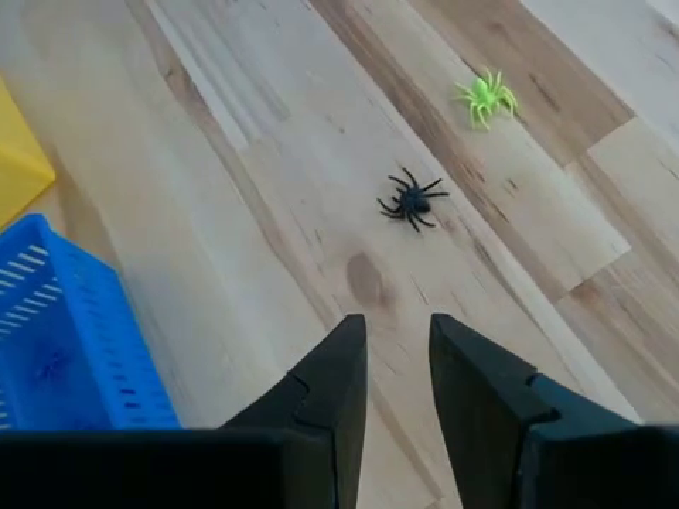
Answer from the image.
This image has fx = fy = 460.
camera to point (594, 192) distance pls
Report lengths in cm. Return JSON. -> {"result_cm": 21.0}
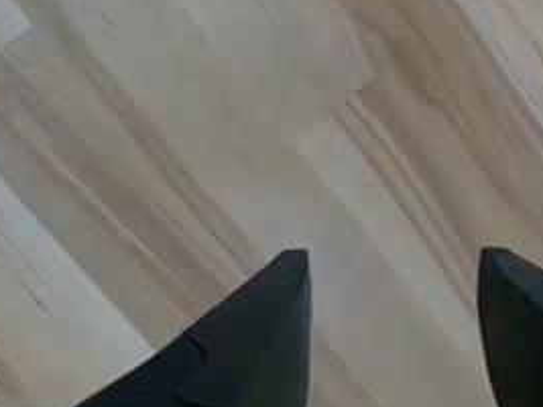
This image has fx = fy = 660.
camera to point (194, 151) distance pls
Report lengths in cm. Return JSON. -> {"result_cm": 24.0}
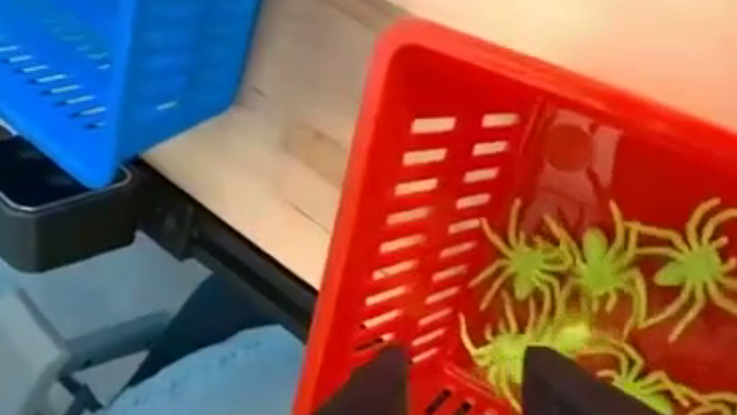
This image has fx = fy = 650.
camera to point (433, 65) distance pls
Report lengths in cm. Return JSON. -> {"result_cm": 12.4}
